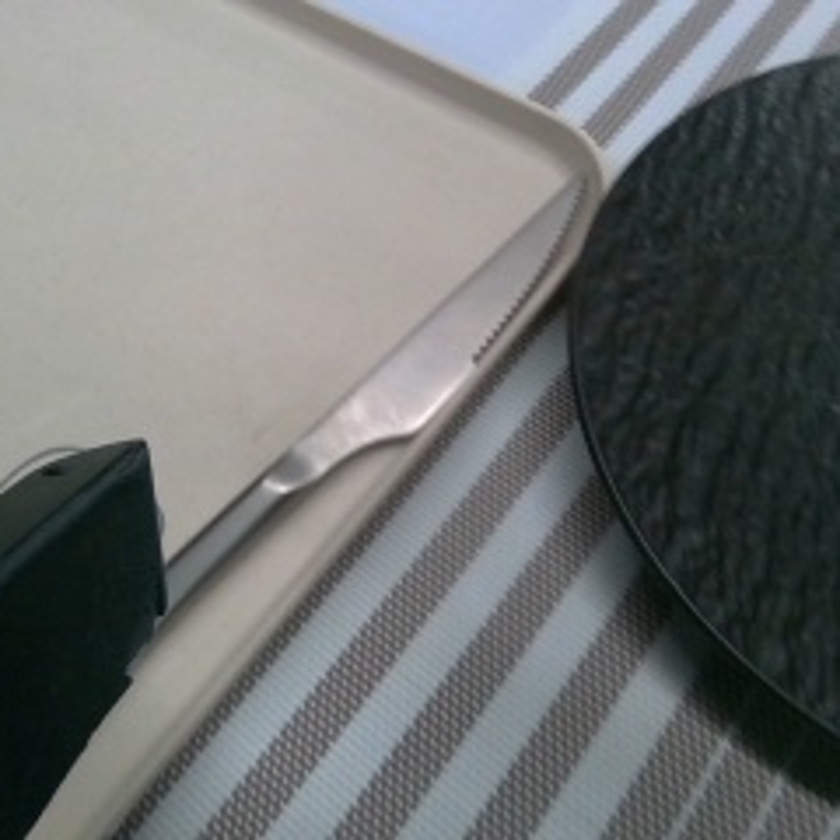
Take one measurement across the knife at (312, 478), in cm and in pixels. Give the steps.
Real span ≈ 14.4 cm
Edge pixels: (170, 614), (565, 237)
Span in pixels = √((565 − 170)² + (614 − 237)²) = 546 px
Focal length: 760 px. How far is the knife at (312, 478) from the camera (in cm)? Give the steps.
Depth = focal length × real span ÷ span in pixels = 760 × 14.4 ÷ 546 = 20.0 cm
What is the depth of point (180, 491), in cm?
19.5
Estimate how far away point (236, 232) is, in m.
0.232
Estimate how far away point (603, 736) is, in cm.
16.7
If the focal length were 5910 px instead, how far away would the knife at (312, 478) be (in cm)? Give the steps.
Depth = focal length × real span ÷ span in pixels = 5910 × 14.4 ÷ 546 = 155.9 cm
